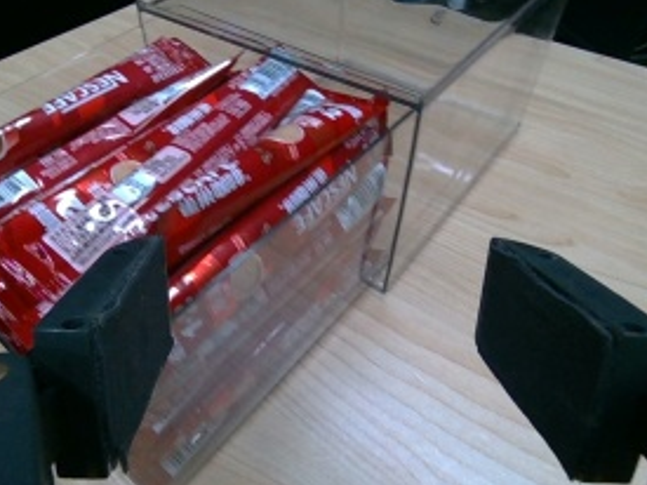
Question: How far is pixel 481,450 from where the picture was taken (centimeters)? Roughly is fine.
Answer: 21 cm.

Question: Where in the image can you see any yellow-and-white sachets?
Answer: Can't see any yellow-and-white sachets.

